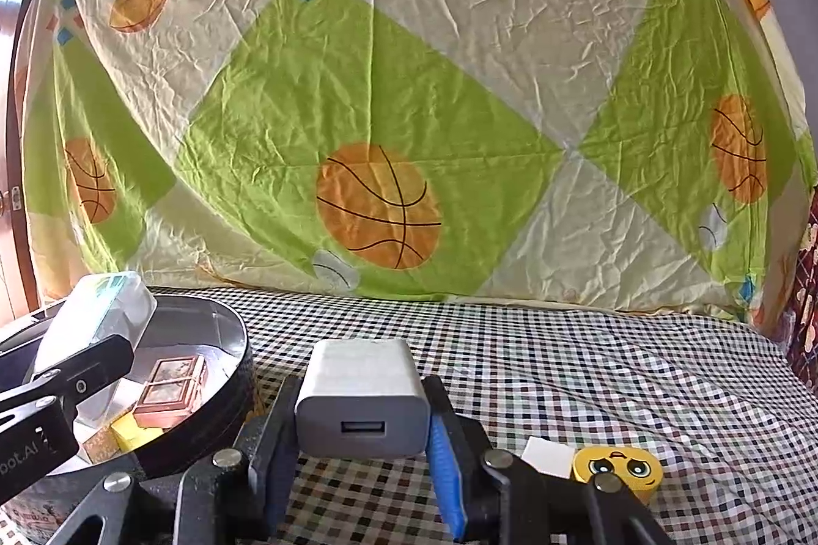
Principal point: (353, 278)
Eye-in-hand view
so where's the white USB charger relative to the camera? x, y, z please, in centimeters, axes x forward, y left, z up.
(9.9, -0.1, -3.1)
